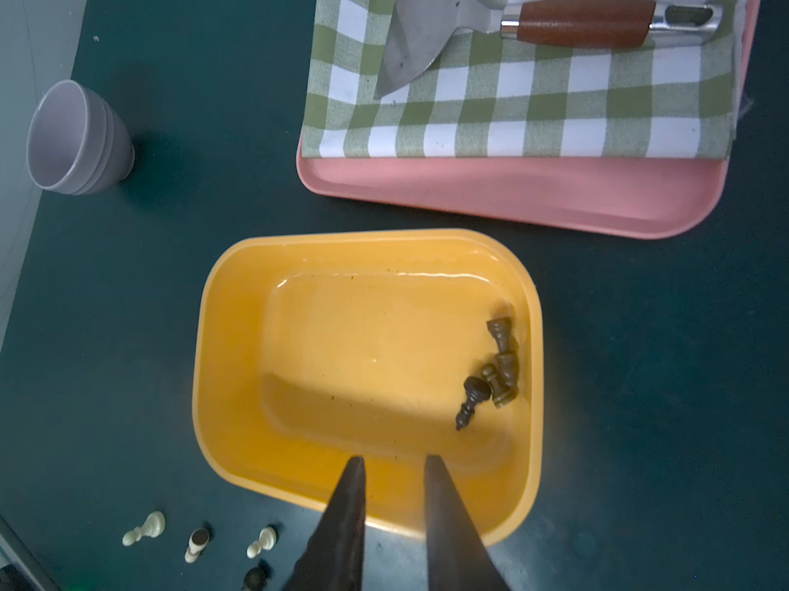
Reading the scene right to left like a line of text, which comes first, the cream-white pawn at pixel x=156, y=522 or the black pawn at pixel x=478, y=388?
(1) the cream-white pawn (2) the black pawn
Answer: (2)
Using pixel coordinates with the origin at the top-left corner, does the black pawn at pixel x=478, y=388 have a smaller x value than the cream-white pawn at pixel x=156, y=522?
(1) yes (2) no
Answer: (2)
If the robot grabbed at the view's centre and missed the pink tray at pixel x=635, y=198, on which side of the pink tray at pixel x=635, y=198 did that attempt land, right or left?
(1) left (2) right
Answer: (1)
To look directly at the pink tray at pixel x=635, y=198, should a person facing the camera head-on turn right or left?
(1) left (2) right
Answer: (1)
